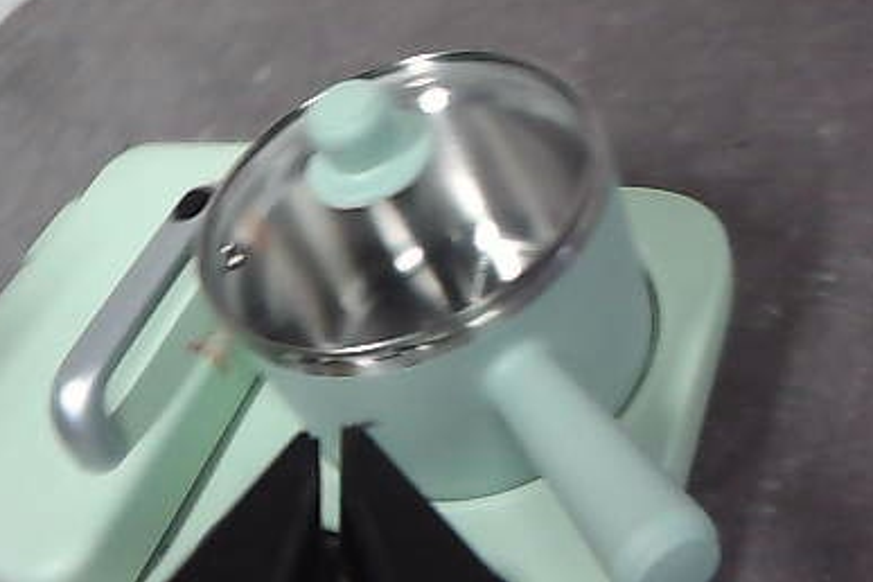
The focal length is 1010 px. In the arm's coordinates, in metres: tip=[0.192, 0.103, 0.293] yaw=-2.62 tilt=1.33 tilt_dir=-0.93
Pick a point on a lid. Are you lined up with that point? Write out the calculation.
Lid: pixel (425, 195)
Where the gripper would land, going straight down: below the picture
Offset right in the picture ≈ -0.013 m
Offset up in the picture ≈ 0.204 m
Picture right, in the arm's axes = (cos(yaw), sin(yaw)) = (cos(-2.62), sin(-2.62)) = (-0.867, -0.498)
Picture up, in the arm's axes = (-sin(yaw), cos(yaw)) = (0.498, -0.867)
Move = offset right × picture right + offset up × picture up = -0.013 × (-0.867, -0.498) + 0.204 × (0.498, -0.867) = (0.113, -0.170) m
New position = tip + move = (0.192, 0.103) + (0.113, -0.170) = (0.305, -0.067) m
Length of the move = √(0.113² + (-0.170)²) = 0.204 m
Lined up (within 0.02 m)? 0.204 ≥ 0.02, so no
